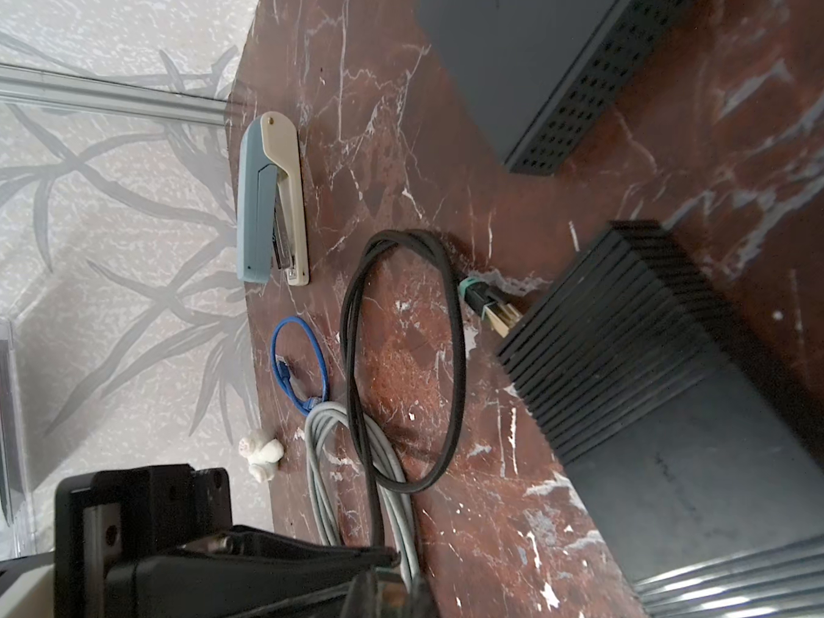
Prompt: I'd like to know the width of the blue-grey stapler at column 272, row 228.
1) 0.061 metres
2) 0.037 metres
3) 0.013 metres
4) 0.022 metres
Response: 1

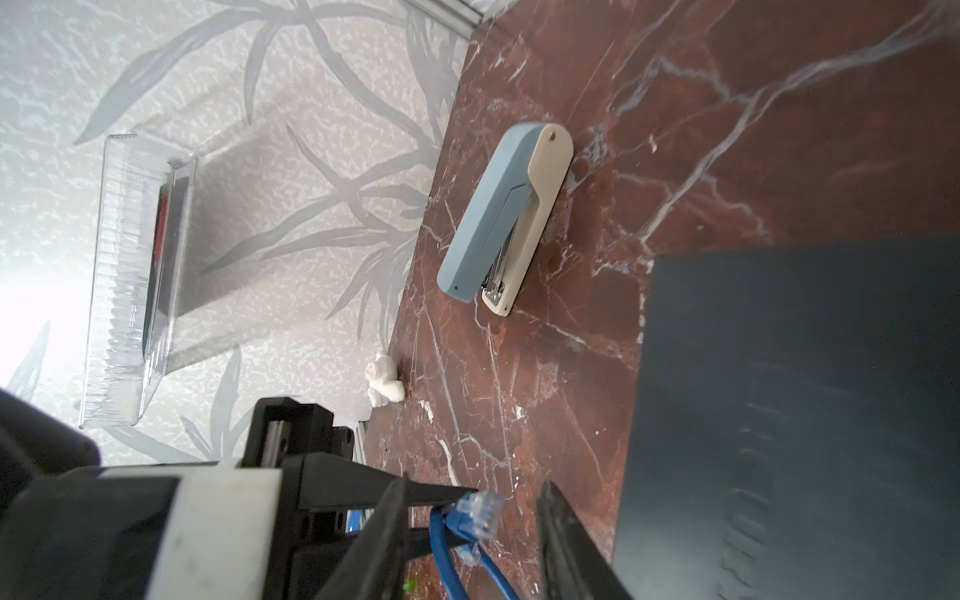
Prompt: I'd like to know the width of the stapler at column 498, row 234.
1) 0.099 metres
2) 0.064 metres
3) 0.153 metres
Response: 2

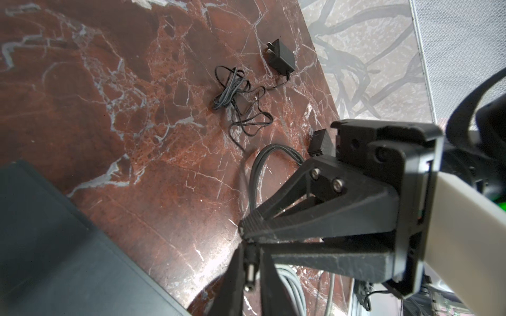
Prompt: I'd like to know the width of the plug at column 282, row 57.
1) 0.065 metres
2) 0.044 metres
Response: 2

